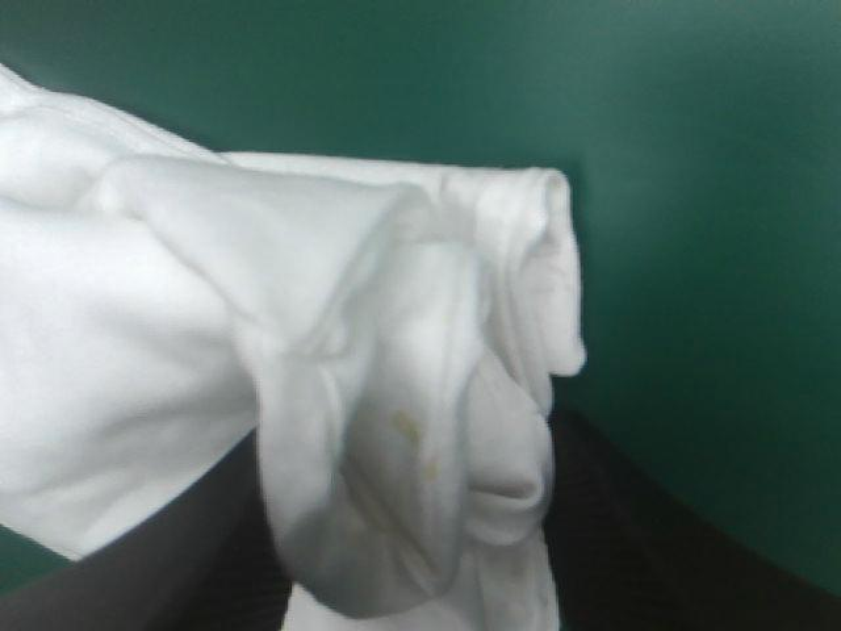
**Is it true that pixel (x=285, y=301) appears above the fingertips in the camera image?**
yes

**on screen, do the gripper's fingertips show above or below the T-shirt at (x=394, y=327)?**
below

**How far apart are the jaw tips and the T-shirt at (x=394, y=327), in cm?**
3.3 cm

